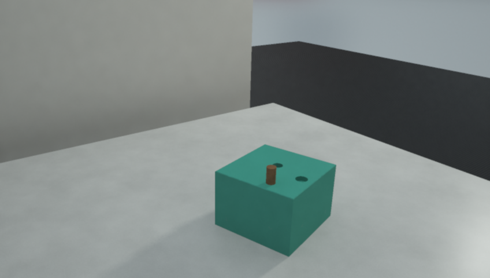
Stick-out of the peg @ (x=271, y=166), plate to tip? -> 1.4 cm
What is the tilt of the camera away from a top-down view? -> 68 deg
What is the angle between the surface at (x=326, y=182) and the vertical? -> 0 deg
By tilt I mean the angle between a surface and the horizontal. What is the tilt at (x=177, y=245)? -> 0 deg
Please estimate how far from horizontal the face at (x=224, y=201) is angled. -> 90 deg
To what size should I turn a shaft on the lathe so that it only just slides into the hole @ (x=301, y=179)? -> 1.1 cm
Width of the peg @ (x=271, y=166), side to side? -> 0.8 cm
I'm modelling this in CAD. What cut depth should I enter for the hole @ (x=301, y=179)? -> 0.4 cm
